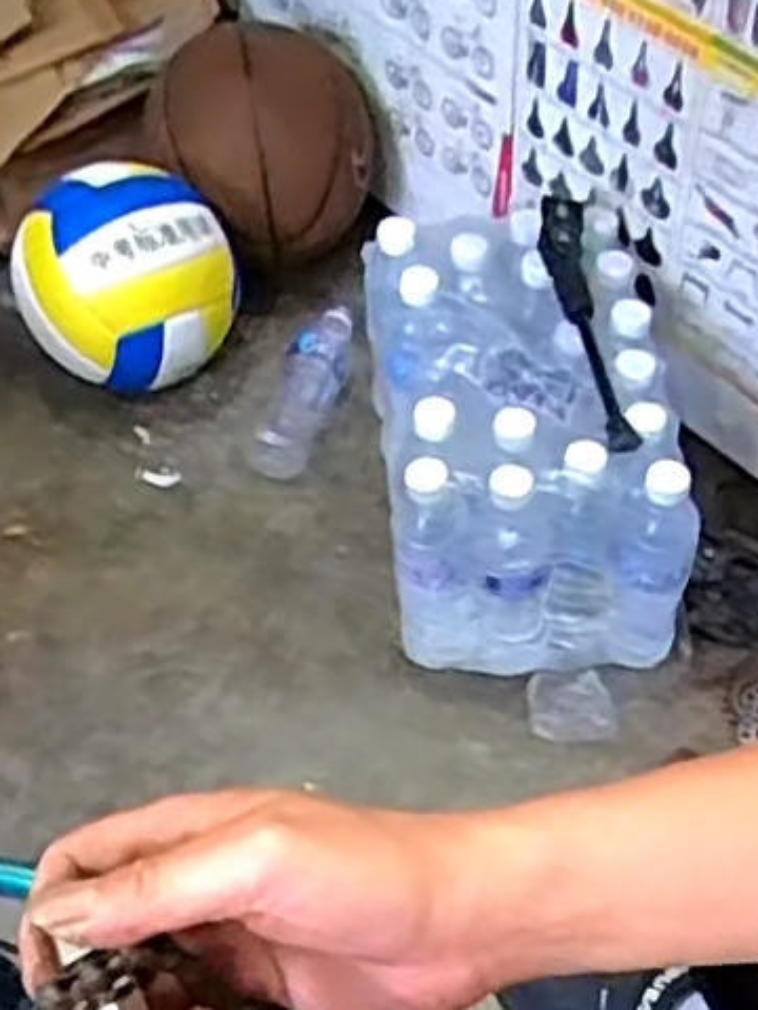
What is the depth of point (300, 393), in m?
1.226
